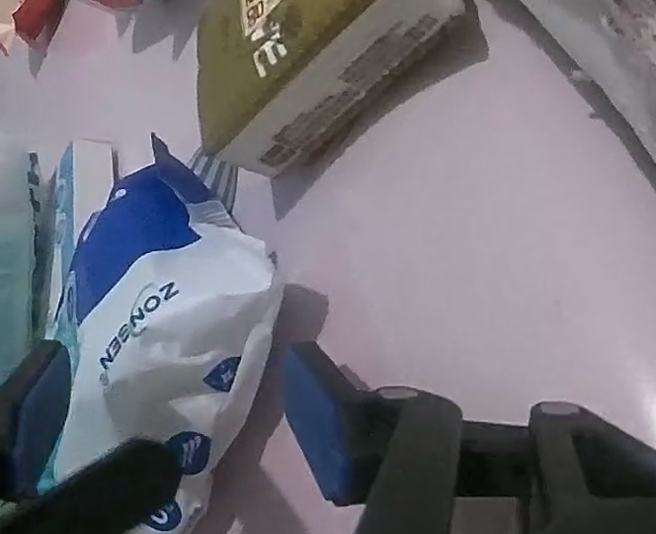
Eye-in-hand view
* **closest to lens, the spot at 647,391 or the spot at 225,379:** The spot at 647,391.
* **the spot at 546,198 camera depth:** 15.4 cm.
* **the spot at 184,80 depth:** 28.9 cm.
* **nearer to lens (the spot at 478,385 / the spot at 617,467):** The spot at 617,467.
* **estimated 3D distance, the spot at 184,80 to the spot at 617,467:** 24.5 cm.
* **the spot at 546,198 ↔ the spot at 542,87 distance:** 2.5 cm.
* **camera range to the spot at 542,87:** 15.8 cm.
